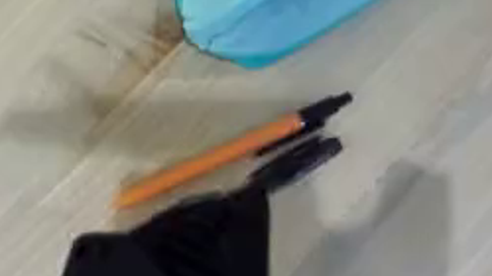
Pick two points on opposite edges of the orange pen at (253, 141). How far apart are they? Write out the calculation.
True size ≈ 14.5 cm
Edges: (114, 200), (349, 102)
Size in pixels = √((349 − 114)² + (200 − 102)²) = 255 px
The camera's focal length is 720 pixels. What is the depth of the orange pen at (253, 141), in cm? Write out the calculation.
Distance = focal length × true size / size in pixels = 720 × 14.5 / 255 = 40.9 cm
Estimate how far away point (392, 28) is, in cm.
42.7
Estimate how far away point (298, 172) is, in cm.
40.8
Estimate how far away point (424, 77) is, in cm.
42.9
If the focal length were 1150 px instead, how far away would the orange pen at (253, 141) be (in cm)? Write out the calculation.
Distance = focal length × true size / size in pixels = 1150 × 14.5 / 255 = 65.4 cm
